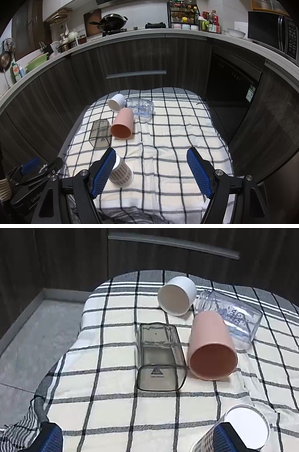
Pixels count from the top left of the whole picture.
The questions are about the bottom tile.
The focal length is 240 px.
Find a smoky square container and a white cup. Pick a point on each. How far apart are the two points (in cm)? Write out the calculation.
Smoky square container: pixel (160, 357), depth ≈ 38.1 cm
White cup: pixel (177, 295), depth ≈ 43.8 cm
Difference in the image plane ≈ 12.5 cm
Depth difference = 43.8 - 38.1 = 5.7 cm
Total distance = sqrt(difference in the image plane^2 + depth difference^2) = sqrt(12.5^2 + 5.7^2) = 13.7 cm
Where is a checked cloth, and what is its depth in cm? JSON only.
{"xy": [140, 410], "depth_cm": 32.0}
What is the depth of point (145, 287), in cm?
53.8
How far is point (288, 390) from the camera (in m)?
0.357
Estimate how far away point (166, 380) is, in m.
0.357
